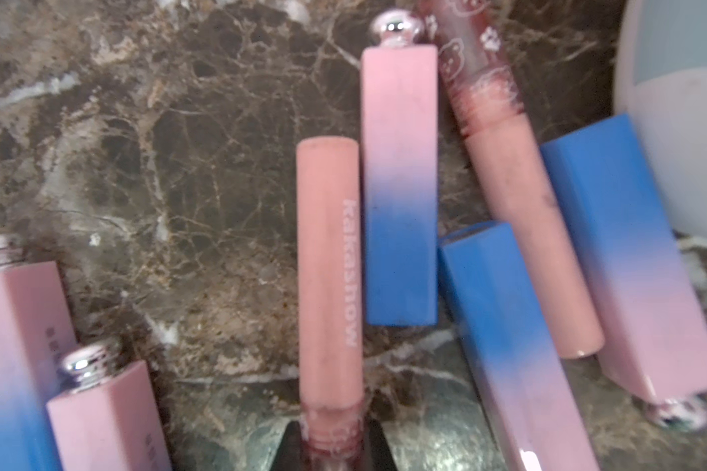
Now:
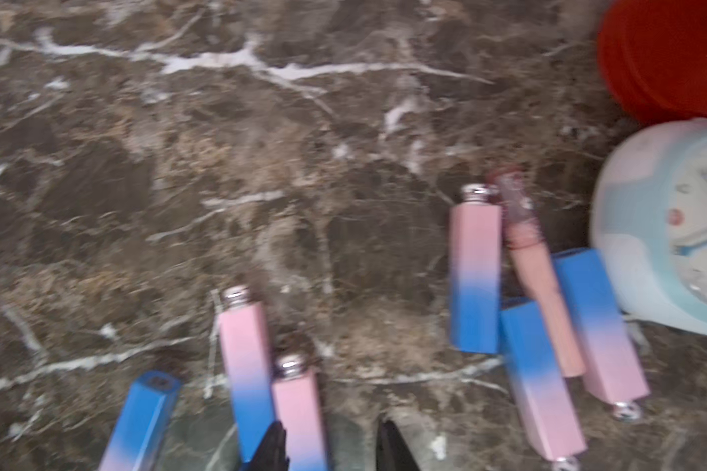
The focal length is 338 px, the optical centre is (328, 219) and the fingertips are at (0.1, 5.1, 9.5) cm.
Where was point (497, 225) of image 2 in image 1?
[433, 85]
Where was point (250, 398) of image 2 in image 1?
[5, 428]
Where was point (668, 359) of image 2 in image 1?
out of view
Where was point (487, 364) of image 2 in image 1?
[433, 339]
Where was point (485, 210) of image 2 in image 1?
[410, 60]
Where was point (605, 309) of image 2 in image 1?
[645, 229]
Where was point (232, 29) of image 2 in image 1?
out of view
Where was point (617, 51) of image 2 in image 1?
out of view
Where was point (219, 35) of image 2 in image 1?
out of view
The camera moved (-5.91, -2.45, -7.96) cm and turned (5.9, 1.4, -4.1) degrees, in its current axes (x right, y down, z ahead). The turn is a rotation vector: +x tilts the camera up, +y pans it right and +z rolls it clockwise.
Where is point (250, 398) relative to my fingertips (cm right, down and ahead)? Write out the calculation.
Same point in image 1: (5, 428)
Lens distortion: small
Without the rotation = (5, 428) rotated by (-5.9, -1.4, 4.1) degrees = (-52, 459)
Disparity in x = -52 − 250 = -302 px
Pixels from centre = -52 − 328 = -380 px
Depth = (focal length × move right − pixels from centre × move ahead) / disparity = (338 × (-5.91) − (-380) × (-7.96)) / (-302) = (-1997.58 − 3024.8) / (-302) = -5022.38 / (-302) = 16.6 cm
Right of the camera ≈ -3.8 cm
Down from the camera ≈ 8.2 cm
Offset = (right, down, depth) − fingertips = (-3.8, 8.2, 16.6) − (0.1, 5.1, 9.5) = (-3.9, 3.1, 7.1) cm
Between the fingers? no
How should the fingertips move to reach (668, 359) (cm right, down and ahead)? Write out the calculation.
Same point in image 1: out of view, so can't triangulate
Estimated depth ≈ 18.3 cm
Right of the camera ≈ 18.5 cm
Down from the camera ≈ 7.1 cm
Offset = (right, down, depth) − fingertips = (18.5, 7.1, 18.3) − (0.1, 5.1, 9.5) = (18.4, 2.0, 8.8) cm
Between the fingers? no
